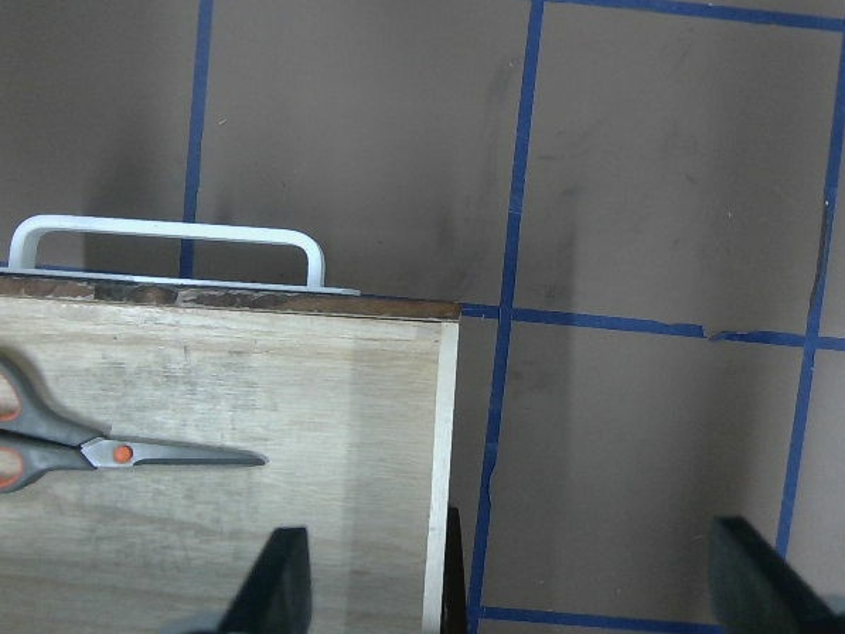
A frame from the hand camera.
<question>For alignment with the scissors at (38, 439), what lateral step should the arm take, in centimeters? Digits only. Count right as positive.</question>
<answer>-25.2</answer>
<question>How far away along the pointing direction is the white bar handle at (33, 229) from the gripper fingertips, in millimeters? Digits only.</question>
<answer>194</answer>
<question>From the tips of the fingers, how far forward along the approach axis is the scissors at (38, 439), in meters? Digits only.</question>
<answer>0.207</answer>
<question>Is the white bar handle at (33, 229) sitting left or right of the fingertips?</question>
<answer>left</answer>
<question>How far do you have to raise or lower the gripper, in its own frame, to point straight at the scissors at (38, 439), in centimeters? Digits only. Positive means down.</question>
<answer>4.6</answer>
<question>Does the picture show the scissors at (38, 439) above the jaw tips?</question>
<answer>yes</answer>
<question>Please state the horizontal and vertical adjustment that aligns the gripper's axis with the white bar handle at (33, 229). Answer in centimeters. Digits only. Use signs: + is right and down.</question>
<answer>[-23.8, -7.3]</answer>
